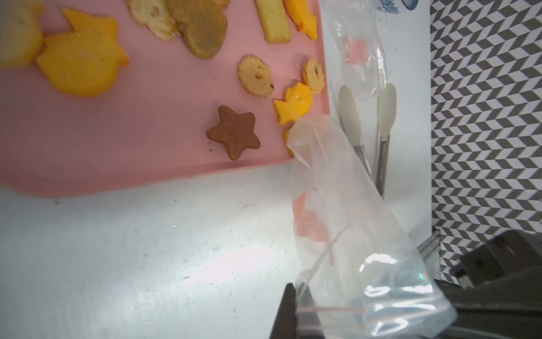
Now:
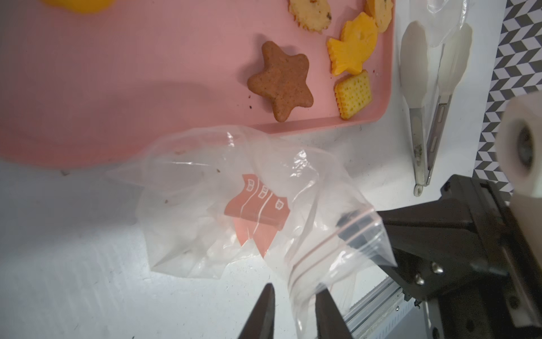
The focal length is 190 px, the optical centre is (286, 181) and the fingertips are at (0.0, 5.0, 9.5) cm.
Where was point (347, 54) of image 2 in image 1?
[289, 110]
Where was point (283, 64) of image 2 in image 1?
[234, 120]
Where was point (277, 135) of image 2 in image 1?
[231, 170]
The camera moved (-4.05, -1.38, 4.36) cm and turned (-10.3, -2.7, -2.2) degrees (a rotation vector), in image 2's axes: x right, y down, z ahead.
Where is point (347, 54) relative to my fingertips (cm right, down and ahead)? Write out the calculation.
Same point in image 1: (289, 110)
Lens distortion: small
With the camera's turn undone = (289, 110) rotated by (10.3, 2.7, 2.2) degrees = (302, 68)
Shift in x = 302 - 347 = -45 px
Pixels from centre = 302 - 286 = 16 px
Depth = (focal length * move right - pixels from centre * move ahead) / shift = (190 * (-4.05) - 16 * 4.36) / (-45) = (-769.5 - 69.76) / (-45) = -839.26 / (-45) = 18.7 cm
Right of the camera: about 5.9 cm
Down from the camera: about -11.8 cm
Offset = (right, down, depth) - fingertips = (5.9, -11.8, 18.7) - (0.0, 5.0, 9.5) = (5.9, -16.8, 9.2) cm
Would the fingertips close on that exact spot? no
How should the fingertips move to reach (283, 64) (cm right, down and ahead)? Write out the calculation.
Same point in image 1: (234, 120)
Lens distortion: small
With the camera's turn undone = (234, 120) rotated by (10.3, 2.7, 2.2) degrees = (243, 79)
Shift in x = 243 - 283 = -40 px
Pixels from centre = 243 - 286 = -43 px
Depth = (focal length * move right - pixels from centre * move ahead) / shift = (190 * (-4.05) - (-43) * 4.36) / (-40) = (-769.5 - (-187.48)) / (-40) = -582.02 / (-40) = 14.6 cm
Right of the camera: about -0.3 cm
Down from the camera: about -8.4 cm
Offset = (right, down, depth) - fingertips = (-0.3, -8.4, 14.6) - (0.0, 5.0, 9.5) = (-0.3, -13.4, 5.1) cm
Would the fingertips close on that exact spot? no
